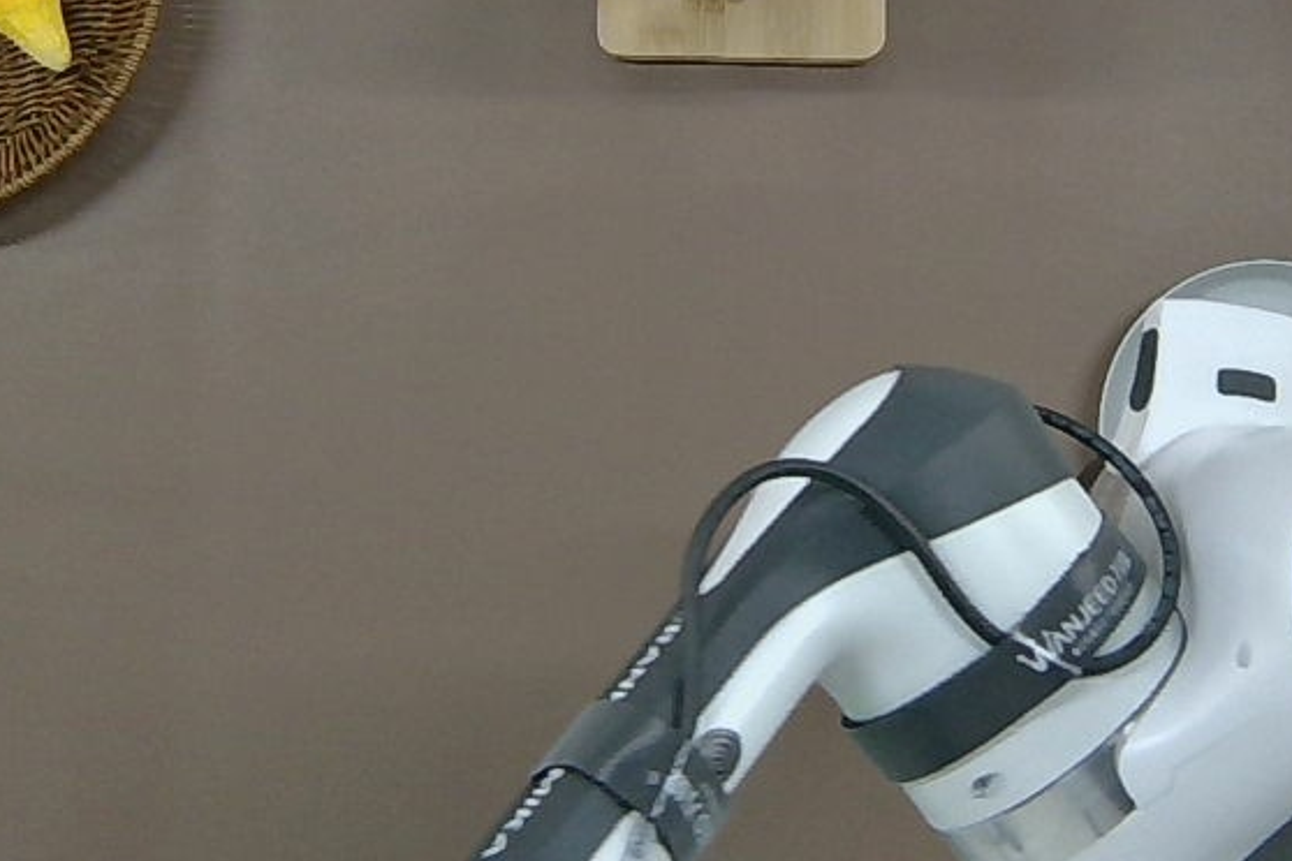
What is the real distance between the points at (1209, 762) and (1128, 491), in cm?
12.9
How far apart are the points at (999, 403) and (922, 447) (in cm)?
3.0
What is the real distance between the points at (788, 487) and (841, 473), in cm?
2.0
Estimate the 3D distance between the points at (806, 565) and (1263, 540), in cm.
12.1
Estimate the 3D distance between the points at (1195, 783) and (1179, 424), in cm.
15.6
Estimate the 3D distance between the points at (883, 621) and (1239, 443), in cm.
12.8
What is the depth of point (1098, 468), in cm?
62.5
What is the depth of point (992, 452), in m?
0.445
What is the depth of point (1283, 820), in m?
0.434
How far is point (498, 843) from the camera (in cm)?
40.0
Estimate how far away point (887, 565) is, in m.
0.431
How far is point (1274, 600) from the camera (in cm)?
41.4
